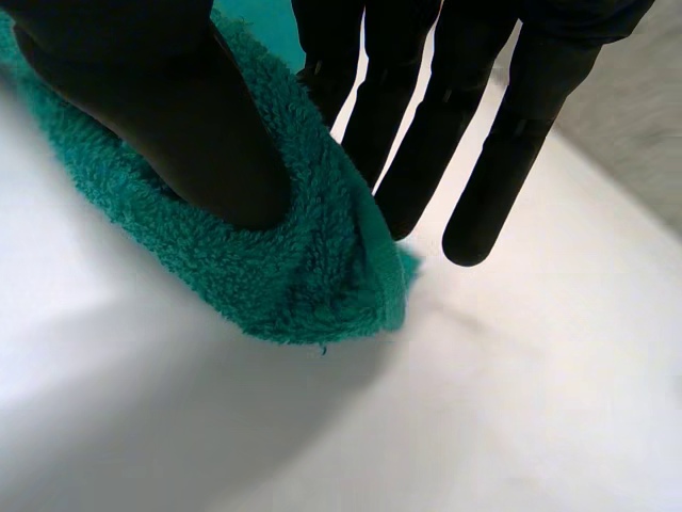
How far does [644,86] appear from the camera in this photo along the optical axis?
54.5 centimetres

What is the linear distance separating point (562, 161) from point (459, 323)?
0.404m

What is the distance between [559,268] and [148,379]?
0.985 ft

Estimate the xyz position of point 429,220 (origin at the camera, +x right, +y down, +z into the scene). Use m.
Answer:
(0.062, -0.022, 0.281)

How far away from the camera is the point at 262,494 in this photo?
13.1cm

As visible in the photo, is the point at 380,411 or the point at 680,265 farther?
the point at 680,265

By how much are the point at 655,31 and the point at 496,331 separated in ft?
1.744

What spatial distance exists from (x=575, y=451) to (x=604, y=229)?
302 millimetres

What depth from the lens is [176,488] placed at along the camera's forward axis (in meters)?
0.122

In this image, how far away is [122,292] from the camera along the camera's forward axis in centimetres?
15.3

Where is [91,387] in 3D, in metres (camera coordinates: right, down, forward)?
(-0.076, 0.042, 0.128)

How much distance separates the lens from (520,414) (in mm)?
203

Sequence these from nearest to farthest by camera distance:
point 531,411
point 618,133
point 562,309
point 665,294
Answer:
1. point 531,411
2. point 562,309
3. point 665,294
4. point 618,133

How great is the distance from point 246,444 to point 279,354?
0.036 metres

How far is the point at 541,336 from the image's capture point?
25.3 cm

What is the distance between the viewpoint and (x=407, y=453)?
163 mm

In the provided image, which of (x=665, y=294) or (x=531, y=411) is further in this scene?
(x=665, y=294)

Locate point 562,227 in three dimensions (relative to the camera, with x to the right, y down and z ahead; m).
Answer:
(0.203, -0.022, 0.378)

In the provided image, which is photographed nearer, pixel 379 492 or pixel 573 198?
pixel 379 492

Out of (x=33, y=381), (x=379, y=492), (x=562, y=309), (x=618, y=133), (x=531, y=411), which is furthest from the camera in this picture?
(x=618, y=133)

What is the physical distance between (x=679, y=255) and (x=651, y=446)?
37.9cm

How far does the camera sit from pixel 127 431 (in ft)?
0.412

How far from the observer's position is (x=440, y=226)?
281 millimetres
